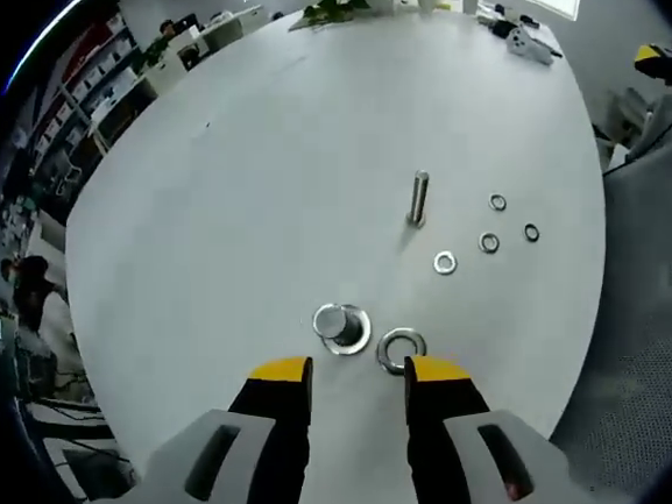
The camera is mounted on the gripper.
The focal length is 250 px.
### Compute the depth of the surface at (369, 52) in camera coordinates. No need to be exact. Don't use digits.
Fourteen inches

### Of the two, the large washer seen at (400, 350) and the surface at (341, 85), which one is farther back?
The surface at (341, 85)

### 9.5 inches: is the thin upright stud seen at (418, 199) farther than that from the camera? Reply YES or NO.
NO

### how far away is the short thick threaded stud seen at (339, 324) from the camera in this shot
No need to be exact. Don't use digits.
Five inches

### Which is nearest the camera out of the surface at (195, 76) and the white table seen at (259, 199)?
The white table seen at (259, 199)

